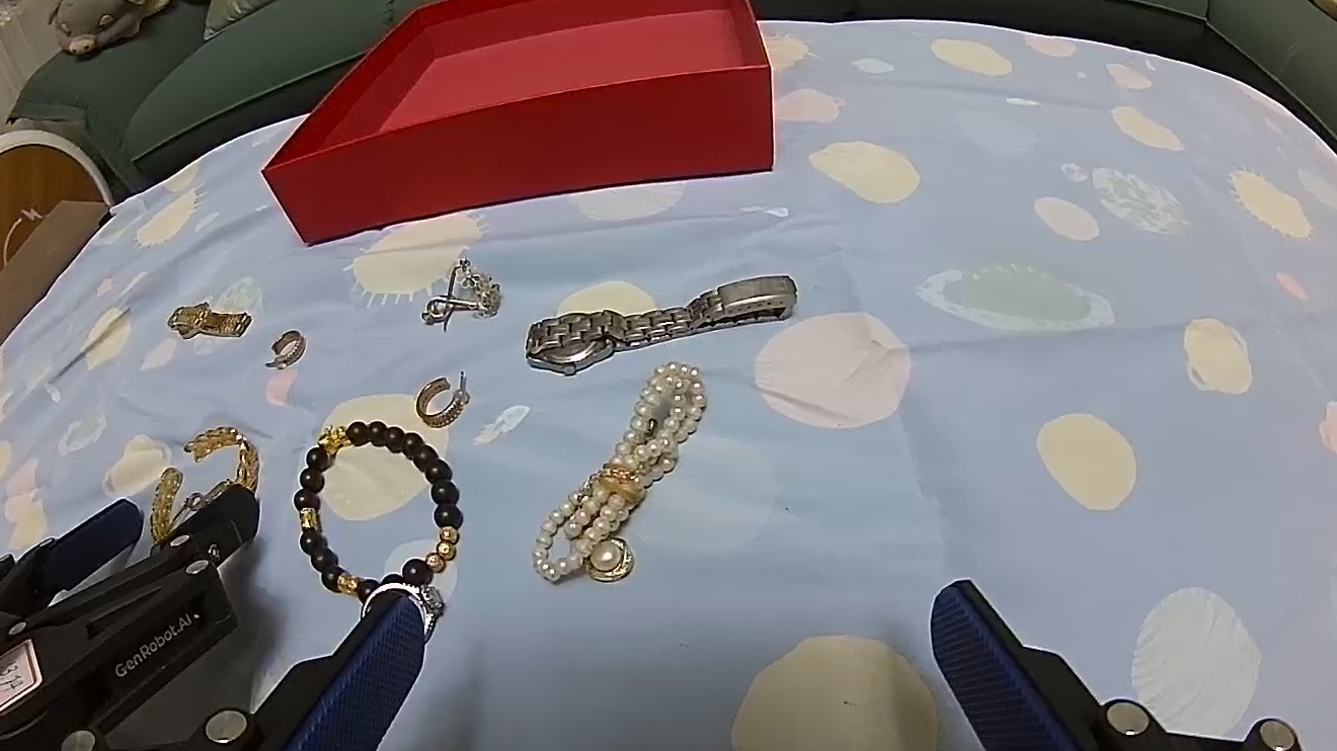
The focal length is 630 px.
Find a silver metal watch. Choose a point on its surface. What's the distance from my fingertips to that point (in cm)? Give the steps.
Where the fingertips would meet: pixel (677, 579), depth ~ 12.9 cm
Silver metal watch: pixel (567, 342), depth ~ 20.2 cm
Forward = object depth - fingertip depth = 20.2 - 12.9 = 7.3 cm
Right of the fingertips ~ -3.5 cm
Down from the fingertips ~ -5.8 cm
Straight-line distance = sqrt(forward**2 + right**2 + down**2) = sqrt(7.3**2 + (-3.5)**2 + (-5.8)**2) = 10.0 cm
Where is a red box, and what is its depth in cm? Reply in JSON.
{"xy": [596, 55], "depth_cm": 35.5}
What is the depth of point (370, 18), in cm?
75.1
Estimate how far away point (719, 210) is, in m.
0.236
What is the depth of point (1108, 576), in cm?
13.0
